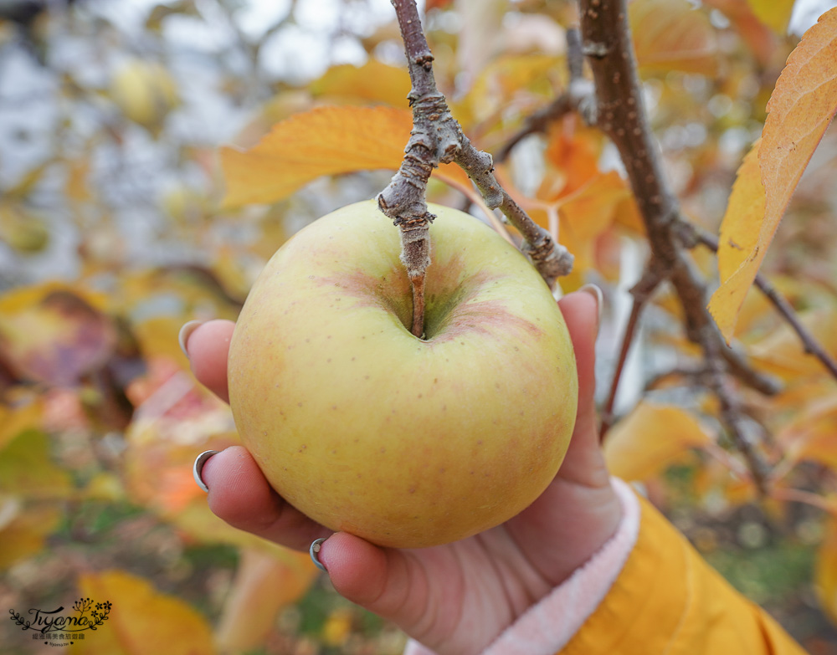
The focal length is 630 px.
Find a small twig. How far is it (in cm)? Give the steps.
Position in the image: (627, 342)
Edge pixels: (600, 441), (650, 267)
Span in pixels = sqrt((650 - 600)^2 + (441 - 267)^2) = 181 px
Real span: about 6.8 cm
Depth = focal length * real span / span in pixels = 630 * 6.8 / 181 = 23.7 cm
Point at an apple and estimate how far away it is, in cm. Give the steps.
Position in the image: (401, 386)
Edge pixels: (243, 309), (564, 452)
Span in pixels = sqrt((564 - 243)^2 + (452 - 309)^2) = 351 px
Real span: about 8.0 cm
Depth = focal length * real span / span in pixels = 630 * 8.0 / 351 = 14.4 cm
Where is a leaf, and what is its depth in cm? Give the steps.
Position in the image: (320, 151)
Edge pixels: (224, 171), (412, 128)
Span in pixels = sqrt((412 - 224)^2 + (171 - 128)^2) = 193 px
Real span: about 5.3 cm
Depth = focal length * real span / span in pixels = 630 * 5.3 / 193 = 17.3 cm
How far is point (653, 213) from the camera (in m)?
0.22
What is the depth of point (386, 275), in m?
0.16
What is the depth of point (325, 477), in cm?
14.0
